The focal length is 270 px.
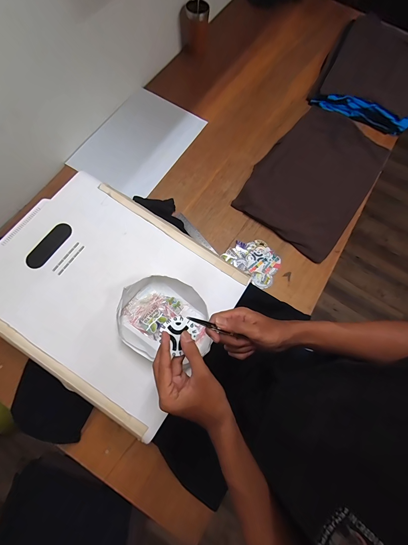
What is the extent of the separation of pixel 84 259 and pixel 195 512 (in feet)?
2.077

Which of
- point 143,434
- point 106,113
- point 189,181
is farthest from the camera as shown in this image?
point 106,113

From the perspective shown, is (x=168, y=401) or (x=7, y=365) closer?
(x=168, y=401)

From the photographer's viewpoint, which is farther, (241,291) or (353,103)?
(353,103)

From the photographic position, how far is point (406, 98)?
1.236 meters

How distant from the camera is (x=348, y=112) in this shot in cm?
97.8

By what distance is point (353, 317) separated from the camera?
159.0 cm

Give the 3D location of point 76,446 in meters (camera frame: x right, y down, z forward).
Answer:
(-0.297, 0.405, 0.621)

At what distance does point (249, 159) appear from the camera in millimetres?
949

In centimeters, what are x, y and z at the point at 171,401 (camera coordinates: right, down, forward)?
(-4.3, 16.9, 34.9)

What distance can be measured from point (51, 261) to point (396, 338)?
67.2 cm

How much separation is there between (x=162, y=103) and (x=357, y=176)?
2.424 ft

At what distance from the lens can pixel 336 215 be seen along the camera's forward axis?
87.5 centimetres

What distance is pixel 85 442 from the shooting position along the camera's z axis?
0.629 metres

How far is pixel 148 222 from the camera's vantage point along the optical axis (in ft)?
2.075

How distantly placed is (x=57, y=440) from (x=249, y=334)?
0.552 metres

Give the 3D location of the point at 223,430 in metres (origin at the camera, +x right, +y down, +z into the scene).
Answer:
(0.026, 0.205, 0.347)

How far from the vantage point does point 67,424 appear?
642mm

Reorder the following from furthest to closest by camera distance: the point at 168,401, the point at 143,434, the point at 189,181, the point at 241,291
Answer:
the point at 189,181 → the point at 241,291 → the point at 143,434 → the point at 168,401

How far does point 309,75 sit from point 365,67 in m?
0.360

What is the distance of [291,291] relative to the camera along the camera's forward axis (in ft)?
2.582

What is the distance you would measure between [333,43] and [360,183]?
62.3 cm

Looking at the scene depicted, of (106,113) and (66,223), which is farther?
(106,113)
